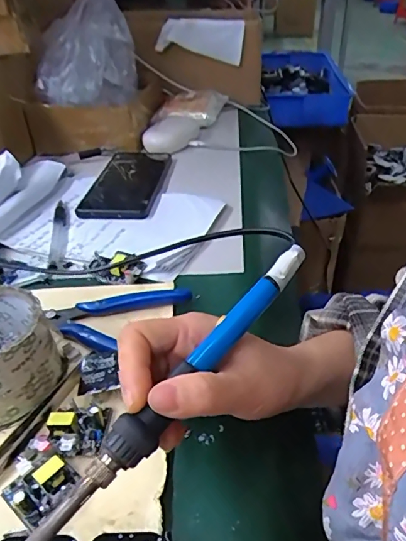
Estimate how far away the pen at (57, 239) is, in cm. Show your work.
Edge pixels: (63, 203), (55, 269)
Actual size across the line of sight ~ 6.7 cm
Apparent size = sqrt((63 - 55)**2 + (269 - 203)**2) = 66 px
Focal length ~ 460 px
Distance = focal length * actual size / apparent size = 460 * 6.7 / 66 = 46.7 cm
